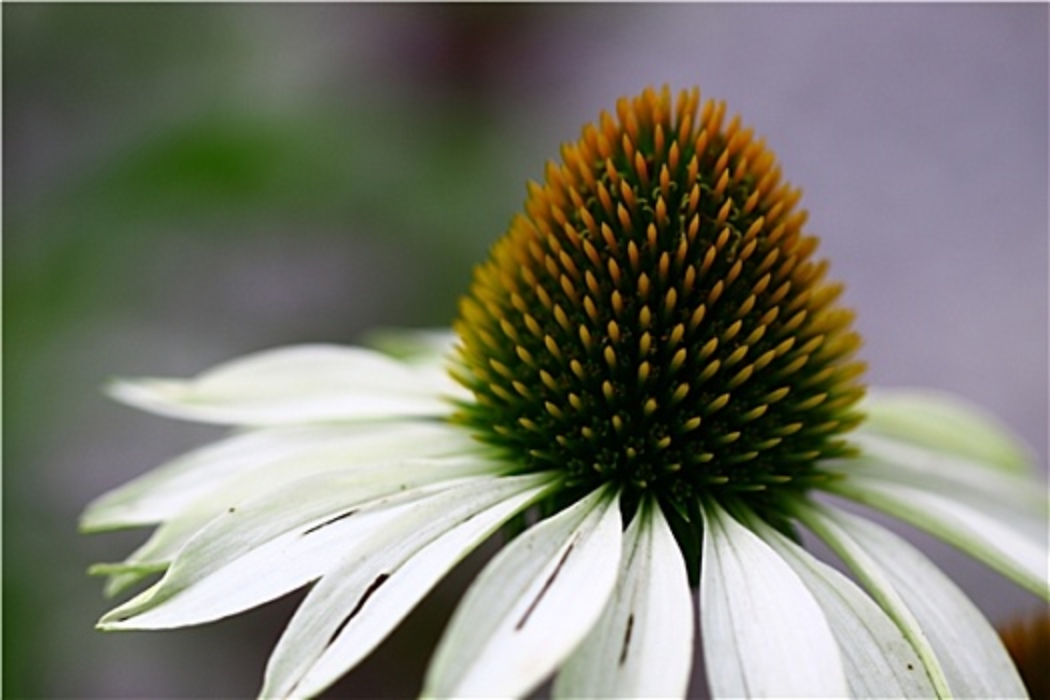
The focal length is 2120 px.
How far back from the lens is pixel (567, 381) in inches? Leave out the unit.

6.3

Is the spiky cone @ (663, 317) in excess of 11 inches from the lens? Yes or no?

no

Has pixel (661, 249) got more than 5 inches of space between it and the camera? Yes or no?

yes

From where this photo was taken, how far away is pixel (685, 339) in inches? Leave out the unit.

6.4

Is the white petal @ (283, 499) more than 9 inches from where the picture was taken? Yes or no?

no

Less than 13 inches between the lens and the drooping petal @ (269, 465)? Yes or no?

yes

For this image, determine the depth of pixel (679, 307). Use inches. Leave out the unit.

6.4

